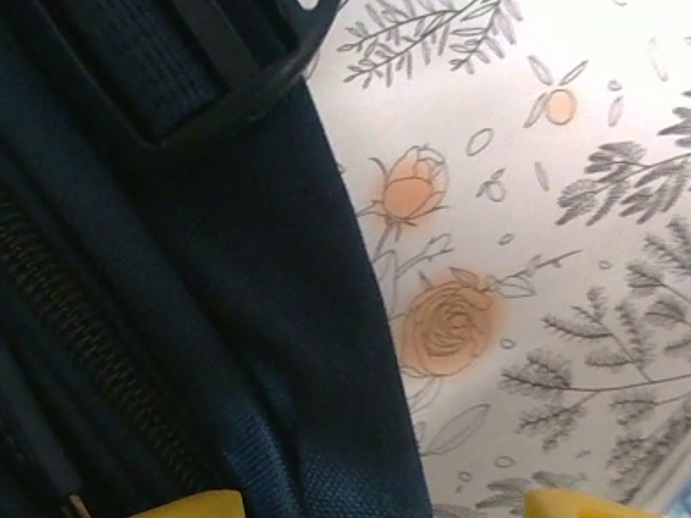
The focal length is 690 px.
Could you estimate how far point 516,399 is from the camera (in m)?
0.194

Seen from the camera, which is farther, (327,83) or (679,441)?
(679,441)

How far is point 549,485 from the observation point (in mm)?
206

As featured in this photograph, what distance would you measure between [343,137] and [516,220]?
0.176 feet

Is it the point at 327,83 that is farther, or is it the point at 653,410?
the point at 653,410

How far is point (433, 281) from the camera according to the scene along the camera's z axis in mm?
176

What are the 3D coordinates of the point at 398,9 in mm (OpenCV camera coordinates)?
(12, -57, 157)

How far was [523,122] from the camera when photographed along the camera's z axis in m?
0.175

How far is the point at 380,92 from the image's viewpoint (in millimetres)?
159

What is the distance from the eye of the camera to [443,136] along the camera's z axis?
6.60 inches

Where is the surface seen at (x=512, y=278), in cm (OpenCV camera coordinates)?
(4.5, 0.5, 18.4)

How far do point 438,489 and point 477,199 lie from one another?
8.2cm

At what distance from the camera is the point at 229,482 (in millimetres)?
93

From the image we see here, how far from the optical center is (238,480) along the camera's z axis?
0.093 m

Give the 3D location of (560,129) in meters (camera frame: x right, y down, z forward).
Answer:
(0.057, -0.034, 0.179)

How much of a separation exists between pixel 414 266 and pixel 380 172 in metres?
0.026

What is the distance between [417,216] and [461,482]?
0.261ft

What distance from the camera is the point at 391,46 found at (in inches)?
6.21

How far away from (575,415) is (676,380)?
0.041 metres

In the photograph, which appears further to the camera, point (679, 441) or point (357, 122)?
point (679, 441)
